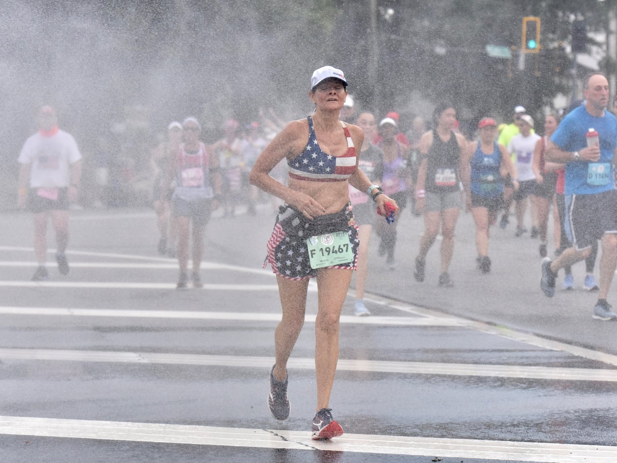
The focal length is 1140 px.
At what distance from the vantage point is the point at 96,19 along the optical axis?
1498 cm

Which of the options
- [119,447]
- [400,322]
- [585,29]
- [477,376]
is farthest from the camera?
[585,29]

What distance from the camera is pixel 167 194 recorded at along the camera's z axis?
1186 centimetres

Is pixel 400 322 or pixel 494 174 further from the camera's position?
pixel 494 174

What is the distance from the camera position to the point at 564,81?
30412 millimetres

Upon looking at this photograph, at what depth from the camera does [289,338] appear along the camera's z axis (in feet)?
17.5

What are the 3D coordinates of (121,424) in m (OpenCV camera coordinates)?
(-0.85, 0.88, 5.18)

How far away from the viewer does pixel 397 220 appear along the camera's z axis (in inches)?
625

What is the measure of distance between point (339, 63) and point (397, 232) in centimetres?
671

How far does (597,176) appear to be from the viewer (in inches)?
340

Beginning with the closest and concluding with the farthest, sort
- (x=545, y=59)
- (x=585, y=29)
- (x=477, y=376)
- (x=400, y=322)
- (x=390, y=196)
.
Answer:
(x=477, y=376)
(x=400, y=322)
(x=390, y=196)
(x=585, y=29)
(x=545, y=59)

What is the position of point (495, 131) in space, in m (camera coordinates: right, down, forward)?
(1.99, -1.06, 12.18)

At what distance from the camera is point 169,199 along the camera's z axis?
40.3 feet

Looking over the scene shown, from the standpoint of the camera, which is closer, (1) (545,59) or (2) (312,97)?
(2) (312,97)

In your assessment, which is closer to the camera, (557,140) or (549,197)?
(557,140)

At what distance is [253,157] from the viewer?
2289 centimetres

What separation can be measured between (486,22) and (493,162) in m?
14.7

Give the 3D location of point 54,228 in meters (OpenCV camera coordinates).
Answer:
(-2.57, -0.03, 11.56)

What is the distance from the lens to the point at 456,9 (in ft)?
82.8

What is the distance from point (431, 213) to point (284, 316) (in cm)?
600

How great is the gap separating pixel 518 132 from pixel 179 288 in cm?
911

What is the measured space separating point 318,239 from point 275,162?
431mm

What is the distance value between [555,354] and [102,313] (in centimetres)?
373
